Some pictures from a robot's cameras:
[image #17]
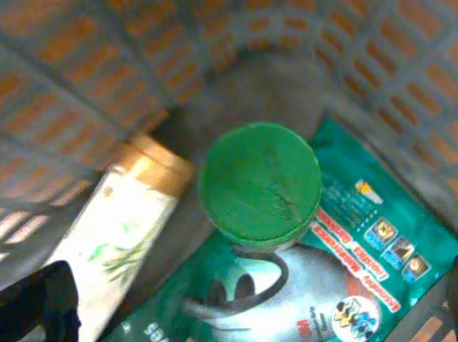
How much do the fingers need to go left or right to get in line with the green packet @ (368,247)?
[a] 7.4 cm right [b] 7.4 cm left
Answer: [a] 7.4 cm right
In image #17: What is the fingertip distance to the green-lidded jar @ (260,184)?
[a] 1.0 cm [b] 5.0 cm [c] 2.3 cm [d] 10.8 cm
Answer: [d] 10.8 cm
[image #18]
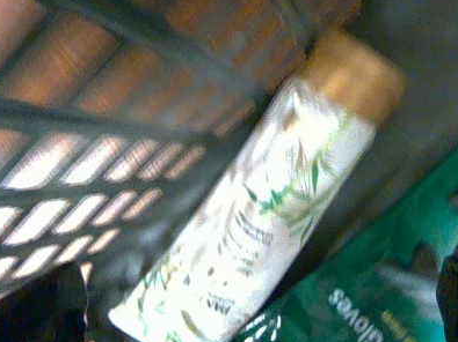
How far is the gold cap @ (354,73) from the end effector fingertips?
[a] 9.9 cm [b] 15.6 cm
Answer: [a] 9.9 cm
